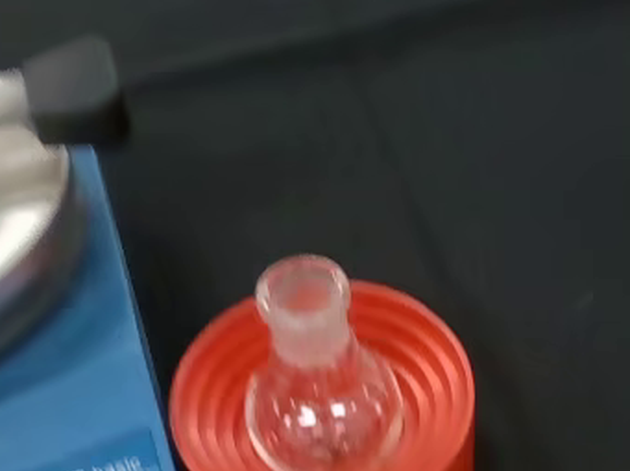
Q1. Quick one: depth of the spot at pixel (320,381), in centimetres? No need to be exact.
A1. 33

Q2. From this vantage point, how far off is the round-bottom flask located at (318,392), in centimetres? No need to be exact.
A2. 33

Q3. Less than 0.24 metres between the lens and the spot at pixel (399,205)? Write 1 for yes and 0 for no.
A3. 0

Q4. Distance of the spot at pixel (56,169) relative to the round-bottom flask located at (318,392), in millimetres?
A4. 115

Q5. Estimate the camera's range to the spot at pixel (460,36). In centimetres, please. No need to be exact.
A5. 55

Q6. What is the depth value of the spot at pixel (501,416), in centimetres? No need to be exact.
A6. 39

